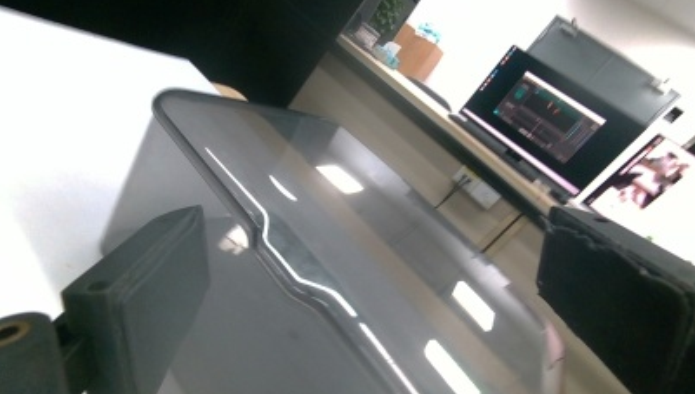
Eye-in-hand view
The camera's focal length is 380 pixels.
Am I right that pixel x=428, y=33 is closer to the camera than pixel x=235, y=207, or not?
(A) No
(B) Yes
(A) No
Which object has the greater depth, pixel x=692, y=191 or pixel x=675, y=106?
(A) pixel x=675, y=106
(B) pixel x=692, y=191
(A) pixel x=675, y=106
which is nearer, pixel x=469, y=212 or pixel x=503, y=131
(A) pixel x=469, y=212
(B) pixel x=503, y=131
(A) pixel x=469, y=212
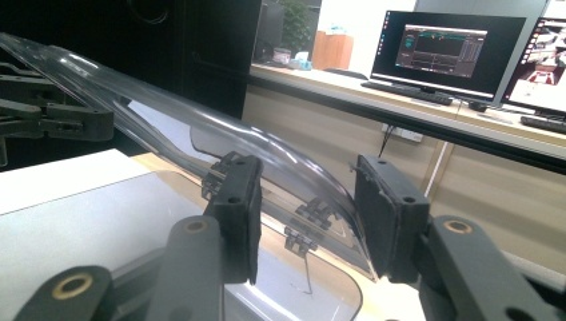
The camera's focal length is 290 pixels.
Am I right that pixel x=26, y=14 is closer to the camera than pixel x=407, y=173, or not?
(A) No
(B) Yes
(B) Yes
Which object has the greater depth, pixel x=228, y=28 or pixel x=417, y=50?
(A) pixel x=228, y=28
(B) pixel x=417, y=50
(B) pixel x=417, y=50
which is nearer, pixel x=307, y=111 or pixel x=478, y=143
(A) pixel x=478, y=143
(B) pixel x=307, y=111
(A) pixel x=478, y=143
